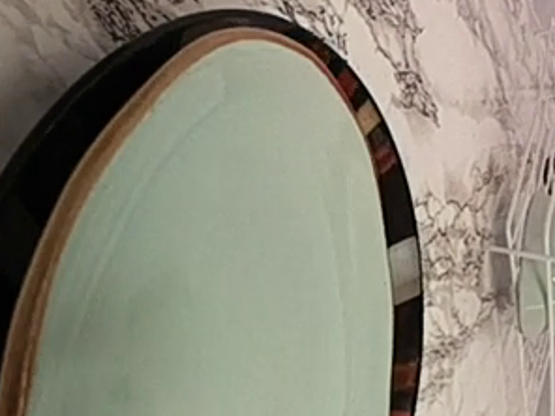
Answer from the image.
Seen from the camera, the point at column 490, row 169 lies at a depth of 47.1 centimetres.
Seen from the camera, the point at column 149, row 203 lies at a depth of 13.2 centimetres.
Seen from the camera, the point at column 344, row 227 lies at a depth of 20.3 centimetres.
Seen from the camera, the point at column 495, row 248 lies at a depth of 48.4 centimetres.
